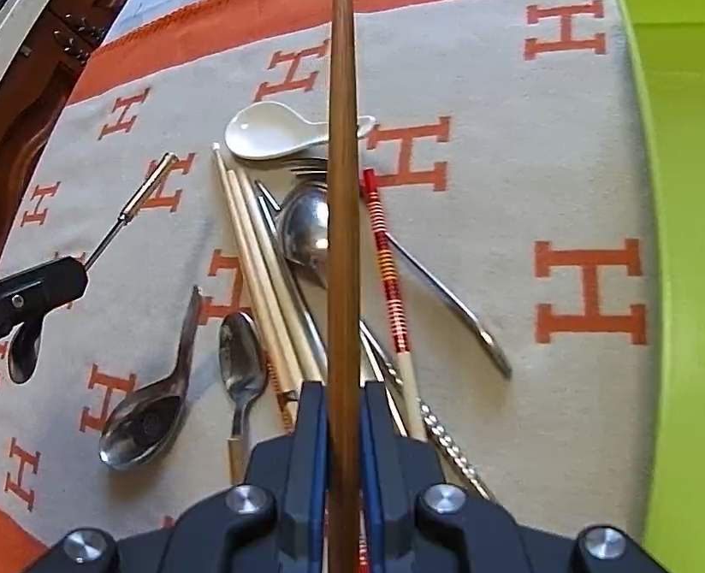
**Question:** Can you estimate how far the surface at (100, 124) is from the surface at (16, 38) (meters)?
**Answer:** approx. 0.240 meters

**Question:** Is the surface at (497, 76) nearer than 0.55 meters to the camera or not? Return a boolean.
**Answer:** true

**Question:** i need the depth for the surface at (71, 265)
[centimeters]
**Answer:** approx. 20.3 centimeters

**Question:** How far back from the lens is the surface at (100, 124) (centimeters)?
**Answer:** approx. 41.1 centimeters

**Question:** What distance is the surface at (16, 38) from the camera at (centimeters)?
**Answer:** approx. 47.7 centimeters

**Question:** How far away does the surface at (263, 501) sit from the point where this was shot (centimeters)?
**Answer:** approx. 8.0 centimeters

